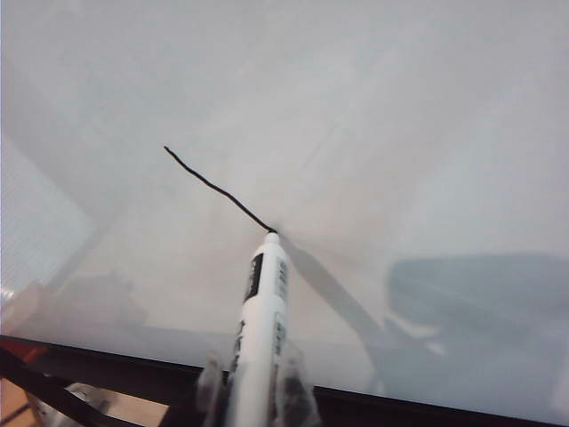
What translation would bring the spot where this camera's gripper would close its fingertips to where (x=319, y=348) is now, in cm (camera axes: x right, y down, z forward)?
(2.8, 4.8, 15.9)

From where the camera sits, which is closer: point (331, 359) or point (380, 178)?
point (380, 178)

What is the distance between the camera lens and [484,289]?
162 mm

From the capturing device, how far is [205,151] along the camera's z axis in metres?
0.16

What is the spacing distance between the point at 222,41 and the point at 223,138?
3.8 centimetres

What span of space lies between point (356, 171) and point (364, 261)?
0.167 feet

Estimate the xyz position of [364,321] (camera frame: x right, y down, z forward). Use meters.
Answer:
(0.040, 0.058, 0.213)

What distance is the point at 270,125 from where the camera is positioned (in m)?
0.14

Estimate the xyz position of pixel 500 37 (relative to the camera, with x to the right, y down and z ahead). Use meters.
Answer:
(0.049, -0.041, 0.095)

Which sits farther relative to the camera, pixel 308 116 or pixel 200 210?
pixel 200 210

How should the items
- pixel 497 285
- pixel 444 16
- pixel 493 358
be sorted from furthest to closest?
pixel 493 358 → pixel 497 285 → pixel 444 16

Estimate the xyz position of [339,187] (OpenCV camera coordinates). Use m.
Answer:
(0.018, -0.009, 0.150)

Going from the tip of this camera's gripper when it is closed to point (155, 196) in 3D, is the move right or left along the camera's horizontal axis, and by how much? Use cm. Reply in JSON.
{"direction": "left", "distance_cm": 5.8}

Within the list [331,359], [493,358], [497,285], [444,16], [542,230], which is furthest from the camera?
[331,359]

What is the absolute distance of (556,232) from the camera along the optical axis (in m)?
0.13

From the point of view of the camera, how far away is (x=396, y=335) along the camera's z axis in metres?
0.21

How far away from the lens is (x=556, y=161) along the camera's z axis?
11.1 centimetres

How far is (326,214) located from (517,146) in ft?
0.24

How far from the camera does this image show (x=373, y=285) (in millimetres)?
187

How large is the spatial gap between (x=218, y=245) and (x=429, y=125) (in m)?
0.13

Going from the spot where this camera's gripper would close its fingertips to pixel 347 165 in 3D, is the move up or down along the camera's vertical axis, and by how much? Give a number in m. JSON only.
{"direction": "up", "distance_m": 0.053}

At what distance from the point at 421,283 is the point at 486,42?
4.12 inches

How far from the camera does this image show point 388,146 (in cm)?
13.0

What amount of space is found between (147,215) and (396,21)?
163 millimetres

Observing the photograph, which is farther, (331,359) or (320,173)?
(331,359)

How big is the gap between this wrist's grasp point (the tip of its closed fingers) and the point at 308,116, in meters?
0.08

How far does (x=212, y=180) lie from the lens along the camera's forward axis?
0.17 metres
